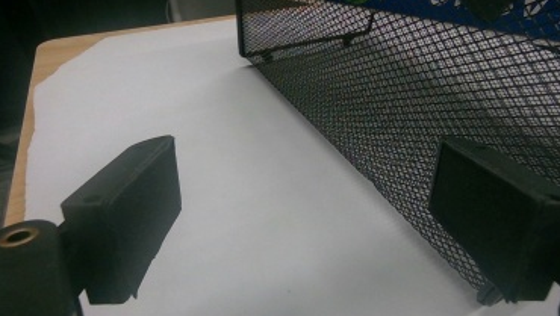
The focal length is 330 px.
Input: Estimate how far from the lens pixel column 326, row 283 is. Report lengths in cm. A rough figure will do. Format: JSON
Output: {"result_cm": 17}
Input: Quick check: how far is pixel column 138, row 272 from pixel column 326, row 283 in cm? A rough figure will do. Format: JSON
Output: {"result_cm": 11}
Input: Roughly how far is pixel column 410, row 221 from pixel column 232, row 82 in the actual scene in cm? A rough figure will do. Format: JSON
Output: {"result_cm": 22}
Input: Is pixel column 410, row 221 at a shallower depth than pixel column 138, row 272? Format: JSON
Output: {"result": false}
